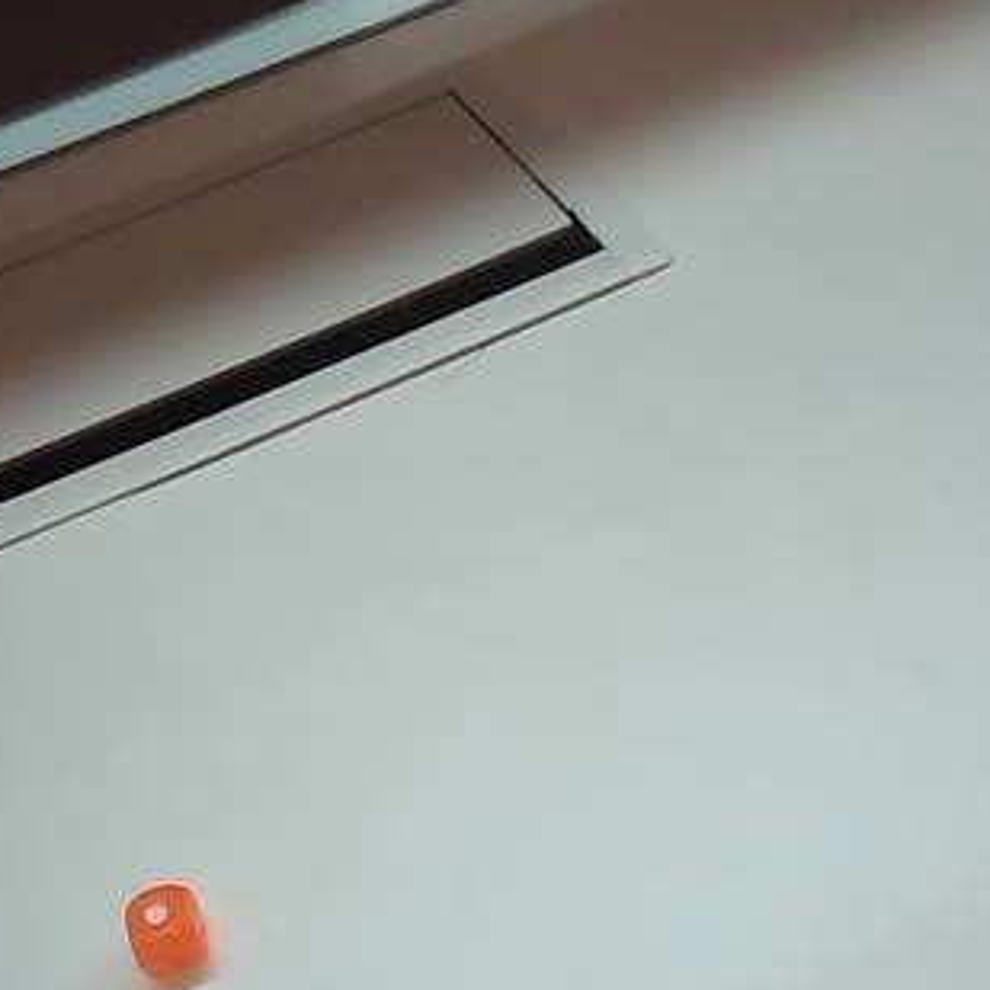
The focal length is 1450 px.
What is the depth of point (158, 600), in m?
0.316
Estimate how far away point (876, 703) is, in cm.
27.1
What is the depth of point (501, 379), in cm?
34.2
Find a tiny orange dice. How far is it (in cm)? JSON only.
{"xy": [168, 927], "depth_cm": 25.1}
